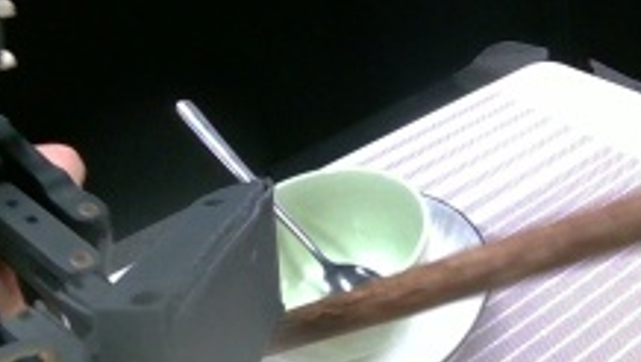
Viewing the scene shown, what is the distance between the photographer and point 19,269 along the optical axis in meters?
0.197

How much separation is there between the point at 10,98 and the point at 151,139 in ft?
0.869

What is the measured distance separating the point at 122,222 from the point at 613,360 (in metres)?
1.269

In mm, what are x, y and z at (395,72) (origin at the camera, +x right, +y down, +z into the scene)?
(200, -285, 1668)

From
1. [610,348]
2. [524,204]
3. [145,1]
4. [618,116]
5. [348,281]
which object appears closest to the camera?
[610,348]

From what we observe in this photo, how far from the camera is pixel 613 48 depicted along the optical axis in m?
1.485

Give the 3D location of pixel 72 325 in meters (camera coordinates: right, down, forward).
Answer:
(-0.058, 0.035, 0.167)

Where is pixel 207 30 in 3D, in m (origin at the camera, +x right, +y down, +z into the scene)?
(-0.224, -0.308, 1.370)

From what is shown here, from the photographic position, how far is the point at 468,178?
477 mm

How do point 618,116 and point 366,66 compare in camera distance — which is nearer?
point 618,116

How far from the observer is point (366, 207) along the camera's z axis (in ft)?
1.282

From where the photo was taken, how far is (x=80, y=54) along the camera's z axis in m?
1.270

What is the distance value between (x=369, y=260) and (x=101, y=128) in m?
1.063

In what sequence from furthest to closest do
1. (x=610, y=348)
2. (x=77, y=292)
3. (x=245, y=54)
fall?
1. (x=245, y=54)
2. (x=610, y=348)
3. (x=77, y=292)

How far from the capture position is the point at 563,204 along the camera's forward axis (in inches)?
16.63

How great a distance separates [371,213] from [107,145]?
42.47 inches

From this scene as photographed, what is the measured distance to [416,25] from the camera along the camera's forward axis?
1.638 m

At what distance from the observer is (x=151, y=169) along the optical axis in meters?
1.436

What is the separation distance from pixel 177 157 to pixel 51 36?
34.9 cm

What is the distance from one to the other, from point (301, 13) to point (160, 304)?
56.97 inches

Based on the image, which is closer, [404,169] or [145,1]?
[404,169]

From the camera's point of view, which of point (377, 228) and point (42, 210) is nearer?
point (42, 210)

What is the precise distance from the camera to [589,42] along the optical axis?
5.092ft
